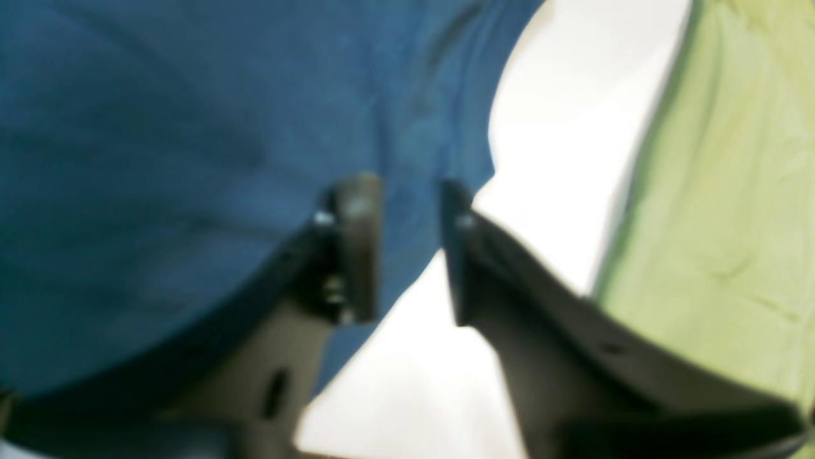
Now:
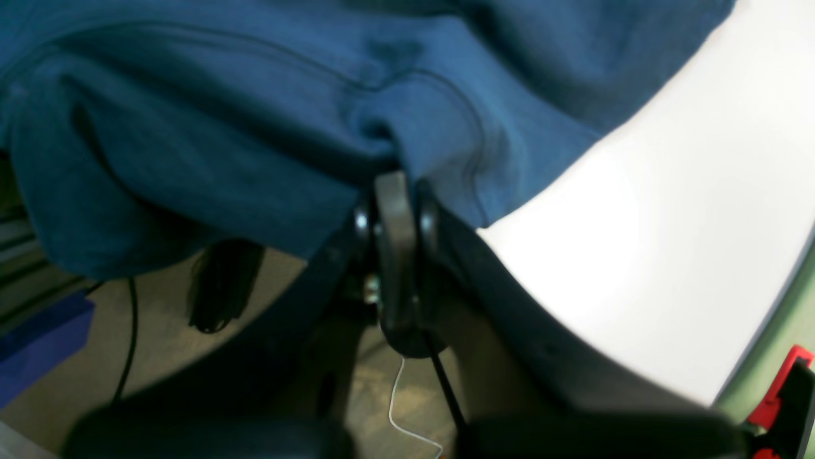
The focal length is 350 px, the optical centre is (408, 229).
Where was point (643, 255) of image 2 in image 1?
[435, 376]
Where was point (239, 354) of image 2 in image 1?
on the gripper
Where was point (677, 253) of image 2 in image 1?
[462, 369]
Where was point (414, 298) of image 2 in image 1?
on the gripper
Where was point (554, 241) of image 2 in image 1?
[361, 378]
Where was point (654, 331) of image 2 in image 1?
[458, 433]
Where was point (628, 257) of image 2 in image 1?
[423, 379]
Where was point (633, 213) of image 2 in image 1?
[421, 346]
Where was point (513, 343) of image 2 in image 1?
on the gripper
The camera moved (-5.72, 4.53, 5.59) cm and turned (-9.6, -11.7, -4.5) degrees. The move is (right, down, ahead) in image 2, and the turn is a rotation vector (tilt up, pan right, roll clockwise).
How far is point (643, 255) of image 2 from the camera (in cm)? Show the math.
Match in image 1: (435, 376)
Lens distortion: small
Corrected for the turn = (435, 376) rotated by (9.6, 11.7, 4.5) degrees = (496, 319)
Shift in x = 496 - 643 = -147 px
Pixels from centre = 496 - 408 = 88 px
Depth = (focal length · move right - pixels from centre · move ahead) / shift = (350 · (-5.72) - 88 · 5.59) / (-147) = (-2002 - 491.92) / (-147) = -2493.92 / (-147) = 17.0 cm
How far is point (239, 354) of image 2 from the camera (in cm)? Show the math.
Match in image 1: it moves with the camera, so can't triangulate
Estimated depth ≈ 5.6 cm
